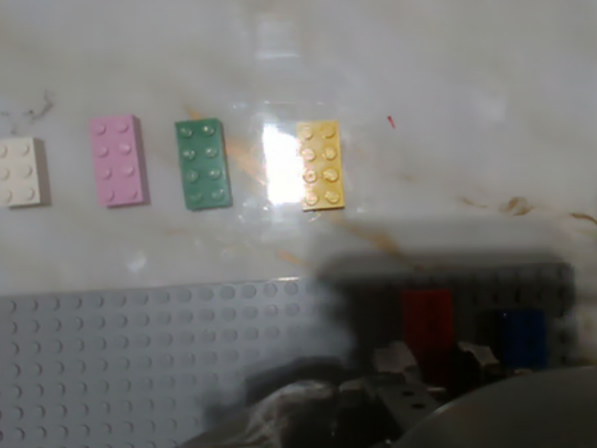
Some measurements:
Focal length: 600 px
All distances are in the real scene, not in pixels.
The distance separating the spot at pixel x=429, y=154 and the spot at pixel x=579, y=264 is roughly 7.2 cm.
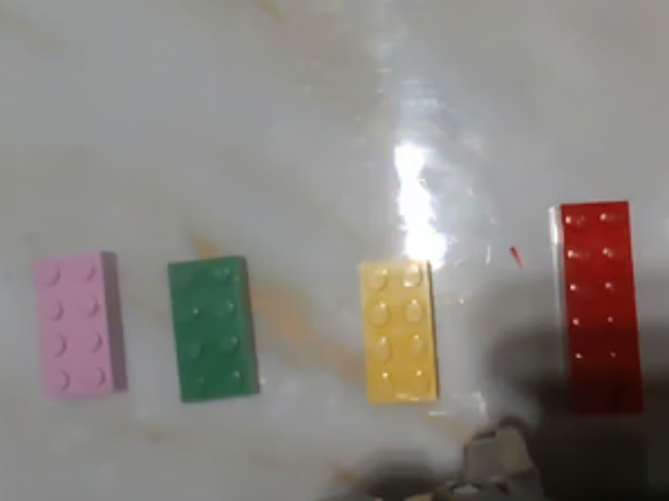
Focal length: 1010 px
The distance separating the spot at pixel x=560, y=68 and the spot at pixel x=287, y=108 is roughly 6.6 cm.
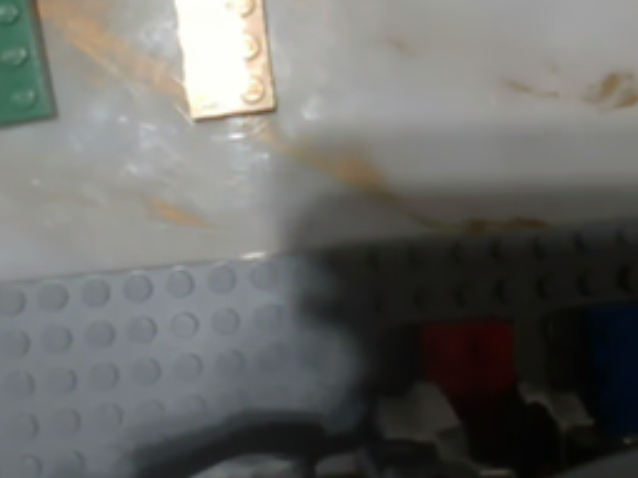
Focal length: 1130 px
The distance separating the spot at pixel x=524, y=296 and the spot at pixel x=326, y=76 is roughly 5.7 cm.
